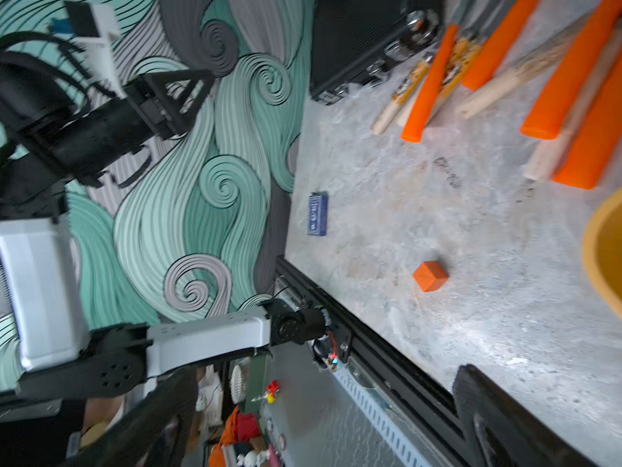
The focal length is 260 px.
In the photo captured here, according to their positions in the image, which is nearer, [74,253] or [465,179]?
[465,179]

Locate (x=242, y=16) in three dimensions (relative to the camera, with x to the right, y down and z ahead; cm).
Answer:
(-17.2, -51.1, 66.3)

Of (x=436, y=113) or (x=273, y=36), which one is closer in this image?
(x=436, y=113)

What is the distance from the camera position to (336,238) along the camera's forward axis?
1.920 feet

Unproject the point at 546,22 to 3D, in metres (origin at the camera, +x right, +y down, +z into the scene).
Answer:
(0.254, -0.212, 0.269)

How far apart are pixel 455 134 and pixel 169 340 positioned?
510 millimetres

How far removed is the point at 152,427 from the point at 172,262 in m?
0.727

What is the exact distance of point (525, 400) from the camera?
278 mm

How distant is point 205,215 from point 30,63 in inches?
17.98

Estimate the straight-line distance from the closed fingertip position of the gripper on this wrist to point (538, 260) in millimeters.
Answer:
298

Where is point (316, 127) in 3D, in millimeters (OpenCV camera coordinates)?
(17, -255, 676)

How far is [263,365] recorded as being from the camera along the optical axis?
911 millimetres

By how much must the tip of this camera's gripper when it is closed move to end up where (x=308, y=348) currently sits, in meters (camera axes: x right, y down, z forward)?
(-0.009, 0.221, 0.568)

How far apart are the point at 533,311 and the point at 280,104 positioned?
723 millimetres

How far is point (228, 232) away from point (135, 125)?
17.82 inches

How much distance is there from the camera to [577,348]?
243 mm

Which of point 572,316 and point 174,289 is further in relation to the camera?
point 174,289

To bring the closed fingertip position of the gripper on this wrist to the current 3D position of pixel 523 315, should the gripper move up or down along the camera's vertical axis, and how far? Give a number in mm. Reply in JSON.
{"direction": "down", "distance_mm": 35}

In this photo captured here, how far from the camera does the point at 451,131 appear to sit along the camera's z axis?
14.11 inches

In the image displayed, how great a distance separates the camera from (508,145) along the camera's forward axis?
29.8 cm

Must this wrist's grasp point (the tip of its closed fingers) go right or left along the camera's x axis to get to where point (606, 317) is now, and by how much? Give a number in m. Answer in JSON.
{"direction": "right", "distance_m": 0.263}

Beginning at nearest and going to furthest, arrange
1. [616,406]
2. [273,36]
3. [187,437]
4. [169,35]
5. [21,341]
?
[187,437] → [616,406] → [21,341] → [169,35] → [273,36]

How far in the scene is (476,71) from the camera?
1.029 feet

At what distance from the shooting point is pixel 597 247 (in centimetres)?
18.6

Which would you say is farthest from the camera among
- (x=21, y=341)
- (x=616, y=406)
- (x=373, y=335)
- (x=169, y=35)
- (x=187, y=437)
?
(x=169, y=35)

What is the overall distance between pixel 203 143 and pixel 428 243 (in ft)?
1.953

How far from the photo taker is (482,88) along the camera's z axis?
0.301 metres
